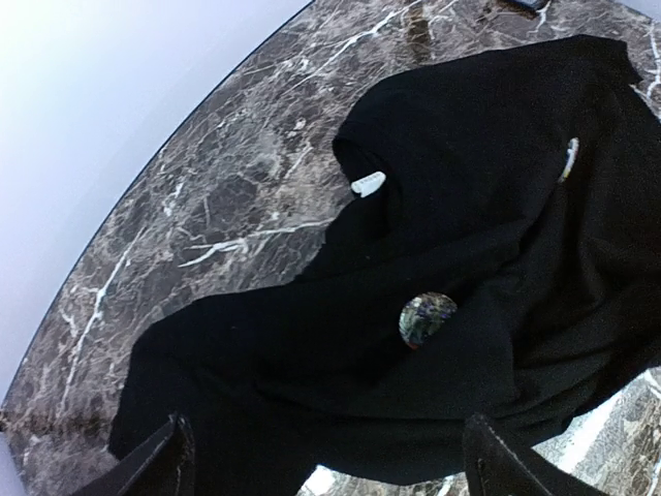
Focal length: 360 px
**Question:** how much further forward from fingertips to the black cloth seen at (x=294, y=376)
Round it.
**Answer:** 12 centimeters.

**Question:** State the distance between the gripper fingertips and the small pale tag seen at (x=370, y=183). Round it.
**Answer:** 22 centimeters.

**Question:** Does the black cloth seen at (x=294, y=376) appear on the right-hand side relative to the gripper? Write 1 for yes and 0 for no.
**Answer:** 0

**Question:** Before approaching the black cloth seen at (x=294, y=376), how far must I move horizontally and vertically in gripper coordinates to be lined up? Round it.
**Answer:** 2 centimeters to the left / 10 centimeters down.

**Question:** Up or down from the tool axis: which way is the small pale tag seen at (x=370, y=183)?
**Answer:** Up.

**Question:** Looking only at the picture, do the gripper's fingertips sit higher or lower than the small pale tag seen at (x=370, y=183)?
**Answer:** Lower.

